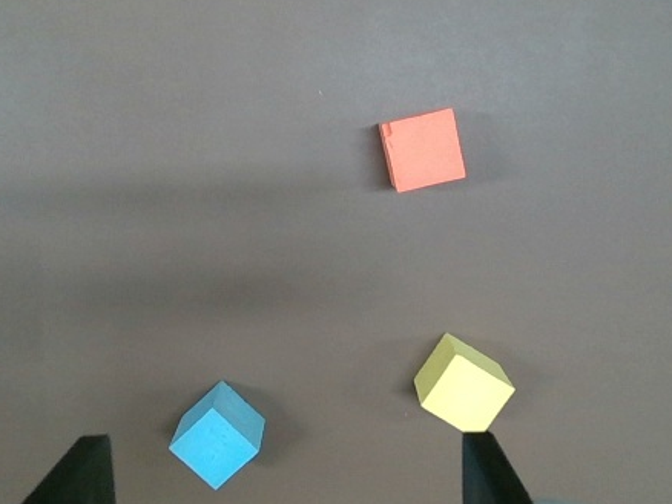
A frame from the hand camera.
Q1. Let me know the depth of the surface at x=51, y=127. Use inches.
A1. It's roughly 21.6in from the lens.

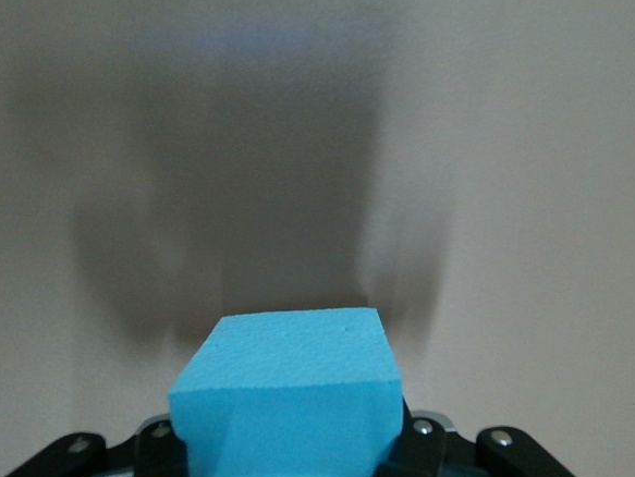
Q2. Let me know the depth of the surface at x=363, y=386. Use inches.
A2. It's roughly 4.0in from the lens.

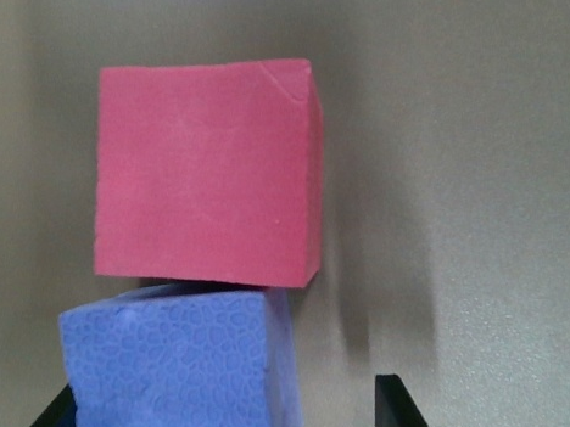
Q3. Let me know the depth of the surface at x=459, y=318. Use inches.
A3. It's roughly 6.7in from the lens.

